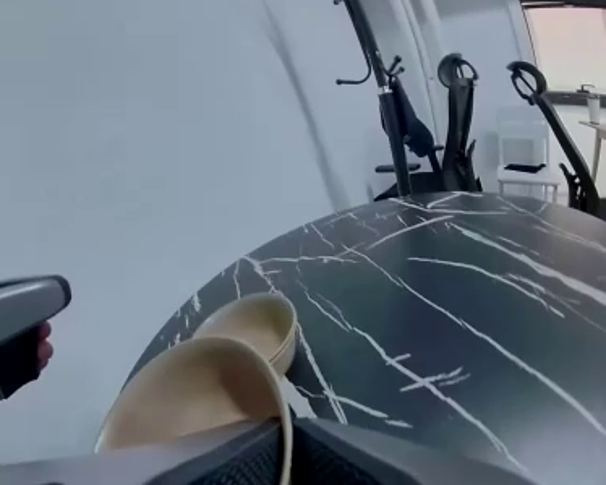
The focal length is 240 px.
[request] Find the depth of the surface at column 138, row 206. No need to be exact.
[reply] 486 mm
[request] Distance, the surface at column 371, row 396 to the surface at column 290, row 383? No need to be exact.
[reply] 77 mm
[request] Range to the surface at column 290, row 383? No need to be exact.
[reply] 202 mm
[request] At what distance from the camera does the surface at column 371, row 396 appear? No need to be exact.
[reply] 170 mm
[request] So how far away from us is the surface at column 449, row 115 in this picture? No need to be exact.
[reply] 1006 mm
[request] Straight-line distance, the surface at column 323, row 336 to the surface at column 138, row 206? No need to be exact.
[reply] 492 mm
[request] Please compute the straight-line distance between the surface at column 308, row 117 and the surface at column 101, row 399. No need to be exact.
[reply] 1163 mm
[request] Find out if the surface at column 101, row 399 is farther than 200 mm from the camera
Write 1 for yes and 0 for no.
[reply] 1
